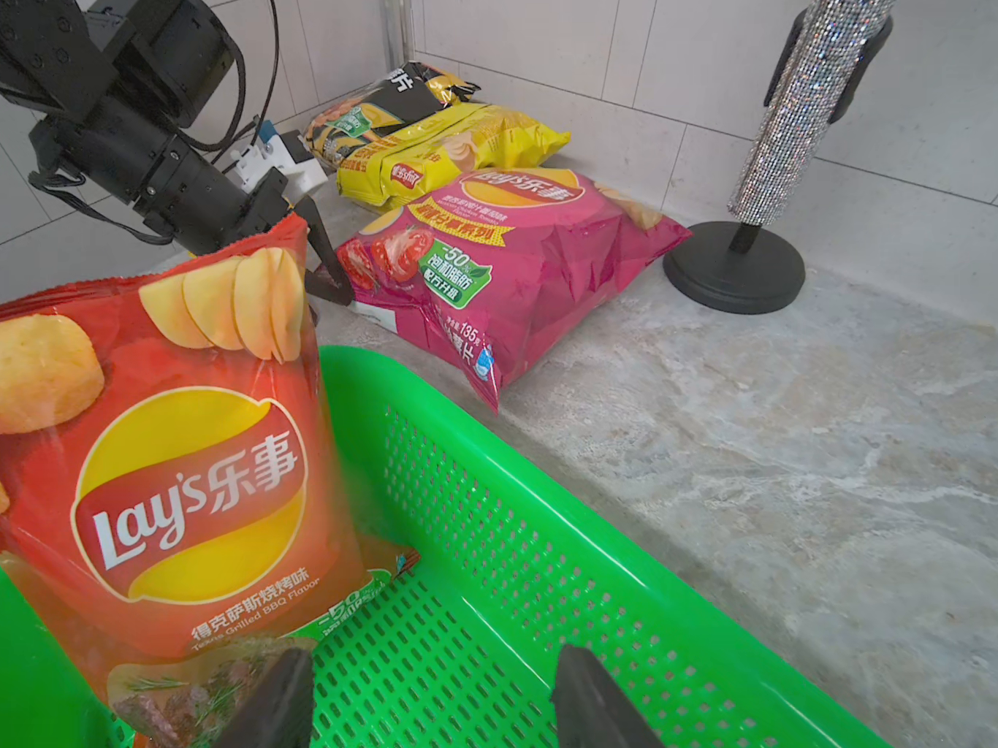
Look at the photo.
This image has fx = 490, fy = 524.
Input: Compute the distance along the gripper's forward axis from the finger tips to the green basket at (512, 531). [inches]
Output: 4.4 inches.
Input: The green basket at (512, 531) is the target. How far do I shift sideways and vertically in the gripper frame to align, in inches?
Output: Right 1.4 inches, down 2.6 inches.
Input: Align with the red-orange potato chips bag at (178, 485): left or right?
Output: Left.
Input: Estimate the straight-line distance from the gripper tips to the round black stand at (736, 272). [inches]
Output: 17.3 inches.
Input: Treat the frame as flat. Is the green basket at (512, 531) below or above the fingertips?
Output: Above.
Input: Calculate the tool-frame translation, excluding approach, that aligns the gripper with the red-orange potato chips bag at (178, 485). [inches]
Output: Left 3.8 inches, down 1.0 inches.
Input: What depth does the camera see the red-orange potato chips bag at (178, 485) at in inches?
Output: 7.3 inches.
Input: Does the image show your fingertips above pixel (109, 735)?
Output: Yes.
